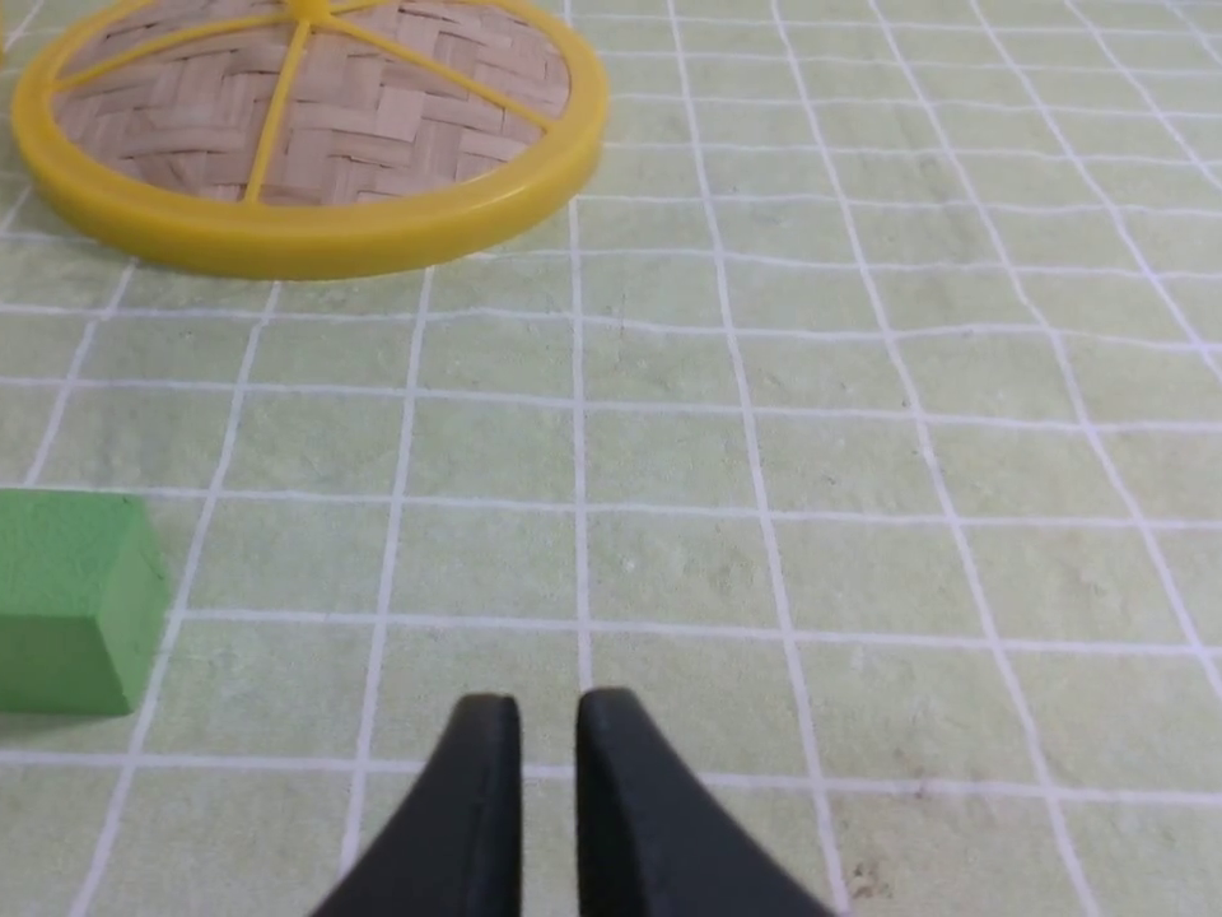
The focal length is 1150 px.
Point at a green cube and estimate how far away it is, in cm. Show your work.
Position in the image: (51, 594)
Endpoints: (45, 712), (54, 492)
Apparent size = sqrt((54 - 45)^2 + (712 - 492)^2) = 220 px
Physical size ≈ 4.8 cm
Distance from the camera = focal length * physical size / apparent size = 1150 * 4.8 / 220 = 25.1 cm
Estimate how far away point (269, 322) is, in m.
0.36
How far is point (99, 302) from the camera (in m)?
0.36
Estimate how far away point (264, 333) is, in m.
0.35
